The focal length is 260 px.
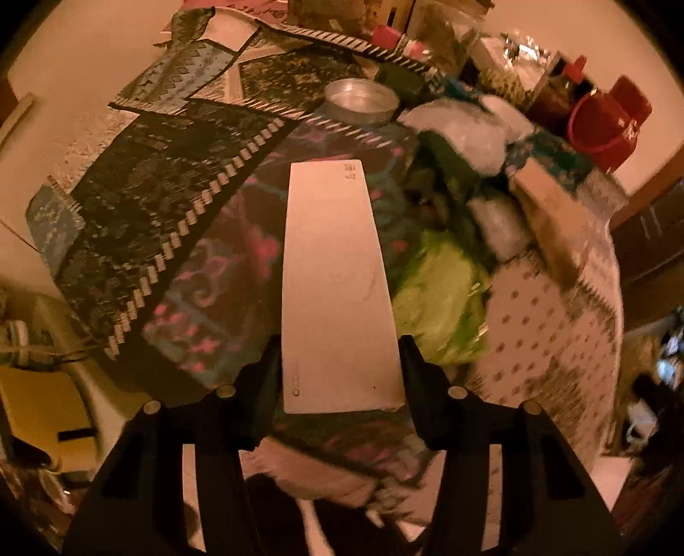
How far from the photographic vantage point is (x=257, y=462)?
0.11m

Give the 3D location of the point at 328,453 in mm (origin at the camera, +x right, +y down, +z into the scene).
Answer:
(-7, 96, 118)

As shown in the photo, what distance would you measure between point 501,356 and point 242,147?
0.25 metres

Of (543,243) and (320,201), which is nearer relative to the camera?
(320,201)

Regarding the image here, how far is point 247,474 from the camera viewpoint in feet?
0.35

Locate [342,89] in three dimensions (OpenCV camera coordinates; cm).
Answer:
(0.0, -18.5, 21.4)

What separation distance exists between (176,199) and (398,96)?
232mm

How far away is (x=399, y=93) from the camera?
0.22 meters

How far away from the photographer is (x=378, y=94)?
0.22 meters

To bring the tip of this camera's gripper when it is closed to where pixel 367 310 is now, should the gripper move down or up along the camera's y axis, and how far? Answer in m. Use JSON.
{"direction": "up", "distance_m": 0.020}

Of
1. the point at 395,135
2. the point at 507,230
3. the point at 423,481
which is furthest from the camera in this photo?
the point at 395,135

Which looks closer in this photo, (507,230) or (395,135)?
(507,230)

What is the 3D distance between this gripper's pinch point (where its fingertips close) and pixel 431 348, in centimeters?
5.2

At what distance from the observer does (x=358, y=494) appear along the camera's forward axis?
10.9cm

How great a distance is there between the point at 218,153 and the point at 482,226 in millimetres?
214

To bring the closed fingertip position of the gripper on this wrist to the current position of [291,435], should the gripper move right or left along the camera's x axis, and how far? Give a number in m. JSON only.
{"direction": "left", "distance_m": 0.027}

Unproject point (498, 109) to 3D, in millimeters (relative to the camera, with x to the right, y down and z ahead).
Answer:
(166, -176, 200)

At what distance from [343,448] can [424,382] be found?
0.07 m

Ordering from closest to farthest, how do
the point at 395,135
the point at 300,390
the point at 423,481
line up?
1. the point at 300,390
2. the point at 423,481
3. the point at 395,135

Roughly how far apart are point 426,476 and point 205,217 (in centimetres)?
22.1

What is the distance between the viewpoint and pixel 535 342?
0.15 metres

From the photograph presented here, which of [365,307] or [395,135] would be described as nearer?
[365,307]

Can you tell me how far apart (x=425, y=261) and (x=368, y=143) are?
0.12m

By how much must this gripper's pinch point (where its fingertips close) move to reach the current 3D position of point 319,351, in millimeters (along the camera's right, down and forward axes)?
(-9, -5, -32)

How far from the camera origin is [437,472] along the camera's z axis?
0.380 ft

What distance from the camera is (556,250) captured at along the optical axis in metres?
0.16

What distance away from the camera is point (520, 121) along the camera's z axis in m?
0.20
